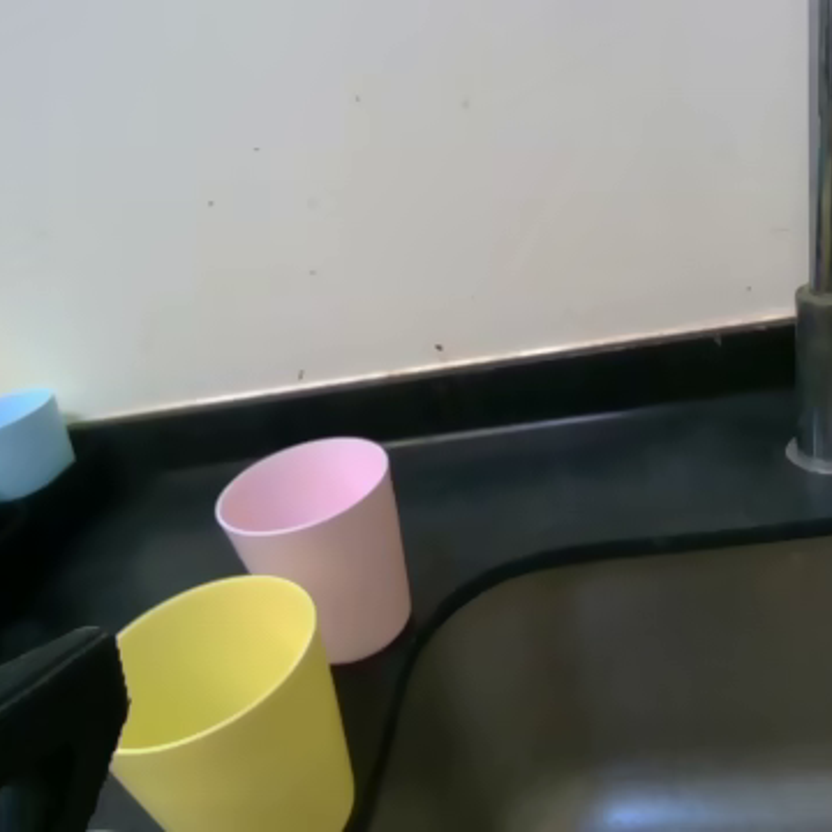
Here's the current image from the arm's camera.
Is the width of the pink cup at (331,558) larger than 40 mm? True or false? True
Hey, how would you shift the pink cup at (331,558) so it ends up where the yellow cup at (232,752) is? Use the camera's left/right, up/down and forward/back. Left 10 mm / down 40 mm / back 93 mm
